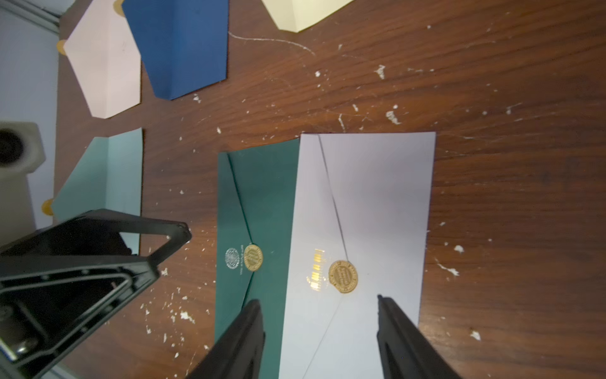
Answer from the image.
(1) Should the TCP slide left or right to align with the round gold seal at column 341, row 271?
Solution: Right
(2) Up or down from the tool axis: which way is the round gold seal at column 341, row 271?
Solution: Down
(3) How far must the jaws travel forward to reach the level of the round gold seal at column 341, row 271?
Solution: ~7.5 centimeters
